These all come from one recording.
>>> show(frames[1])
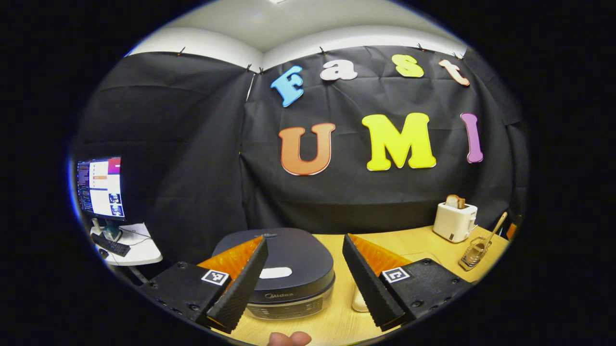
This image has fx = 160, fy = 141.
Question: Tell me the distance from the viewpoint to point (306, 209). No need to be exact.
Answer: 76 cm

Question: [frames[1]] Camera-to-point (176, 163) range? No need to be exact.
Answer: 62 cm

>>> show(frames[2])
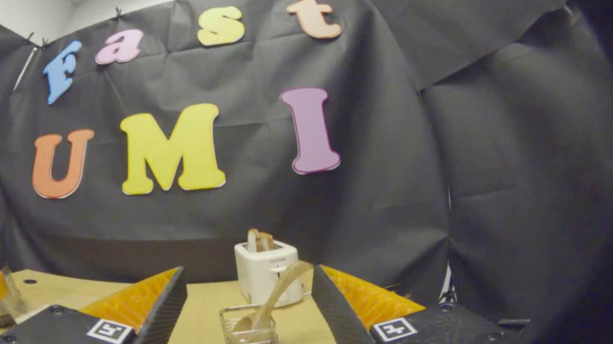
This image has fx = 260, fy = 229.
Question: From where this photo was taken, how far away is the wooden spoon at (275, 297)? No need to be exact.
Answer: 32 cm

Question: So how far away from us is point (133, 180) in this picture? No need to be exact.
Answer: 68 cm

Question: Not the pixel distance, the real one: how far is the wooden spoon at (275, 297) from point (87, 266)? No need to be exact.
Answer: 76 cm

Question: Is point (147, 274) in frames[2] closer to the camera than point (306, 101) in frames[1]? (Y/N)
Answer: Y

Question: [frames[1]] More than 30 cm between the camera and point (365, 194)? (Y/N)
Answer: Y

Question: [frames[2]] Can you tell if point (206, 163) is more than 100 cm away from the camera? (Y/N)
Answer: N

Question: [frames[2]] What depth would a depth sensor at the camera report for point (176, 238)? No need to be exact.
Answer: 67 cm

